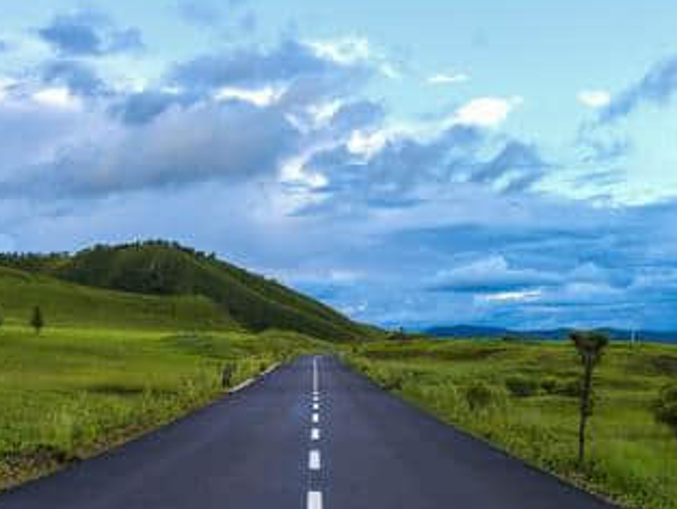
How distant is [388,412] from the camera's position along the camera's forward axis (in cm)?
3302

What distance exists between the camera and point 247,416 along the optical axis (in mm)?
30391

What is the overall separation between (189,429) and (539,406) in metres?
22.2

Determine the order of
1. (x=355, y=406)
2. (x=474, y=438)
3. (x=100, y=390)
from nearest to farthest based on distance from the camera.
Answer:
(x=474, y=438) < (x=355, y=406) < (x=100, y=390)

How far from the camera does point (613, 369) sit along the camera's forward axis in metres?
77.8

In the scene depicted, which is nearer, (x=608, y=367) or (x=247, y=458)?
(x=247, y=458)

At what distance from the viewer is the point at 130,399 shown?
38.5m

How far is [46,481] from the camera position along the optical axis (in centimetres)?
1590

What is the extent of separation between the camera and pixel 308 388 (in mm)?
47493

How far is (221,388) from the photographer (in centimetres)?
4631

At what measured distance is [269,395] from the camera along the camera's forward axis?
42.2 m

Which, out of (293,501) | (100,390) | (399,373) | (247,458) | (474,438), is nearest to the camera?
(293,501)

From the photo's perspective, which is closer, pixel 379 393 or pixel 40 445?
pixel 40 445

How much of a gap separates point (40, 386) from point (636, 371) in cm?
4717

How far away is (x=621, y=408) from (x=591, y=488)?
29.2 m

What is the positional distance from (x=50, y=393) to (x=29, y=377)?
46.8ft

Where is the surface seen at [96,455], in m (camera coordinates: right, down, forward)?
(-4.68, 3.88, 19.93)

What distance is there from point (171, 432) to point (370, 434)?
4839 millimetres

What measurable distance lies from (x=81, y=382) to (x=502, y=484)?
37.9 metres

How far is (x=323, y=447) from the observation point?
70.7 feet

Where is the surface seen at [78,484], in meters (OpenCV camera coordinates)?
(-3.90, 3.44, 15.49)

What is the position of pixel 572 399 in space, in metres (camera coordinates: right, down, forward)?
(10.86, 6.75, 48.96)

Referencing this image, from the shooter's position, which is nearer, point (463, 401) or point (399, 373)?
point (463, 401)
